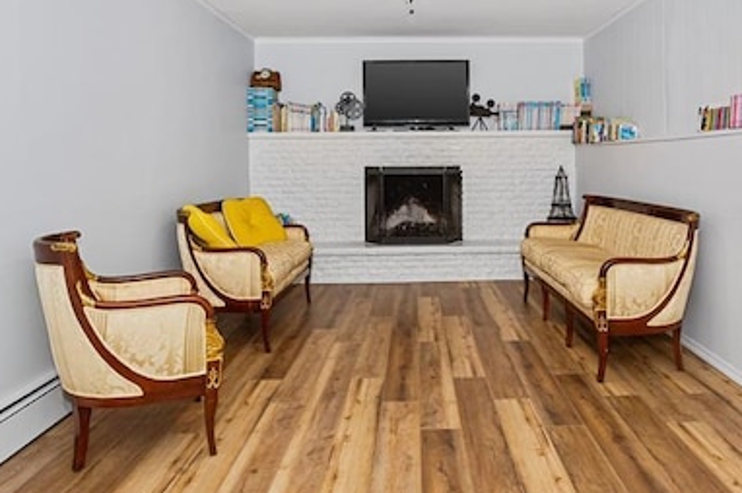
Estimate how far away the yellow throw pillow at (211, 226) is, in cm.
412.1
